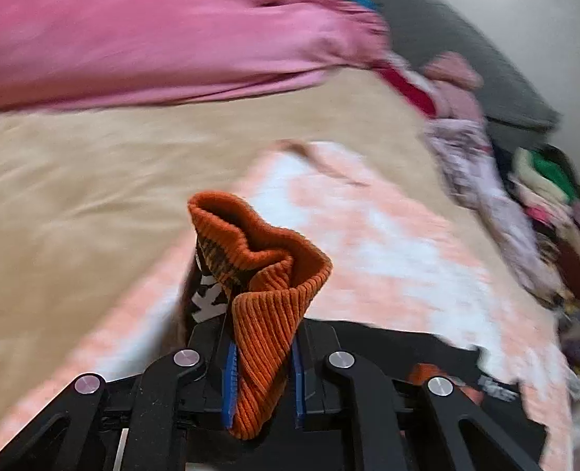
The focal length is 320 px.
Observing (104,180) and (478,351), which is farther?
(478,351)

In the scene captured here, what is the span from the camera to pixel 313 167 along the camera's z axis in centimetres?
46.7

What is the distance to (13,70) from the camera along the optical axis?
209 millimetres

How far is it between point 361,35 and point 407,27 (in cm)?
66.6

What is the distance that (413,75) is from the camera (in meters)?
1.434

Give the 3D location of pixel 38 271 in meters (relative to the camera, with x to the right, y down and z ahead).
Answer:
(-0.181, 0.028, 0.182)

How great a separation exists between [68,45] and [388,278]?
0.478 m

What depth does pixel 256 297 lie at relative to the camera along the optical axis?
86mm

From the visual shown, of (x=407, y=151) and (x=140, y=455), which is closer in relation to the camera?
(x=140, y=455)

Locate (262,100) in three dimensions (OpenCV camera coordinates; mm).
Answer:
(-46, -246, 549)

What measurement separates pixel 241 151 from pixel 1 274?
317 millimetres

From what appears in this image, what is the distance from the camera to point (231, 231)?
3.88 inches

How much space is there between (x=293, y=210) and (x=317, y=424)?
0.321 metres

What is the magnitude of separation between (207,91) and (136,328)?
1.233ft

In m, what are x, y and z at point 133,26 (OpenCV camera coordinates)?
(-0.192, -0.263, 0.308)

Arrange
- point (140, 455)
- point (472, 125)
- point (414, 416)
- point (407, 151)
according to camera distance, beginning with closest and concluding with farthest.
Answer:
point (140, 455) < point (414, 416) < point (407, 151) < point (472, 125)

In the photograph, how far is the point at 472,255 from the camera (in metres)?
0.621

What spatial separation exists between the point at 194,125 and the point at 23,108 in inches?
8.93

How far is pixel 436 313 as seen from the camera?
409 mm

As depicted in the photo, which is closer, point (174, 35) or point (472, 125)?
point (174, 35)

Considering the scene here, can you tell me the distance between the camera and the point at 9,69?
0.205m

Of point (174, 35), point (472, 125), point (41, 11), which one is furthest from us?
point (472, 125)

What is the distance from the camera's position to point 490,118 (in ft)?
5.168
